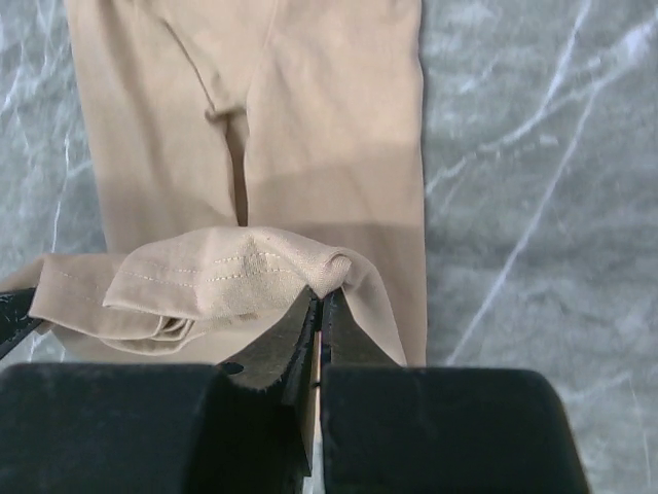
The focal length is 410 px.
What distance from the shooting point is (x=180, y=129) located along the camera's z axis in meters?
0.25

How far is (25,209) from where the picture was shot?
300 millimetres

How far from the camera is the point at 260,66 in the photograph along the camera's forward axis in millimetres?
214

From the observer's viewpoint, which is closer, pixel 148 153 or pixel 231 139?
pixel 231 139

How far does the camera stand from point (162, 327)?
0.575 ft

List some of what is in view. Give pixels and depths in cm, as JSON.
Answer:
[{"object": "flat cloth", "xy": [309, 114], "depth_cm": 22.0}]

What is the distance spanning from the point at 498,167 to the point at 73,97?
0.910 ft

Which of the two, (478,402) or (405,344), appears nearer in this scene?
(478,402)

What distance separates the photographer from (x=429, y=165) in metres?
0.22

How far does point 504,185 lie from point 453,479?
0.21 metres

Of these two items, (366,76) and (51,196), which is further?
(51,196)

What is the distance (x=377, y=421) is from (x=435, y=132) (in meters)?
0.21

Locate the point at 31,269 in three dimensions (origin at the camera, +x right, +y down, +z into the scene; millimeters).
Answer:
(-151, 12, 197)

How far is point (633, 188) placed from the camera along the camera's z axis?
201 mm

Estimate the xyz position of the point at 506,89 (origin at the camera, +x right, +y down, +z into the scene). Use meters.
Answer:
(0.087, -0.081, 0.207)

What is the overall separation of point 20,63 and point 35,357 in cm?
22.4

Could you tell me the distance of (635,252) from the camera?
20.6 centimetres

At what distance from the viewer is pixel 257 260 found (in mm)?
158
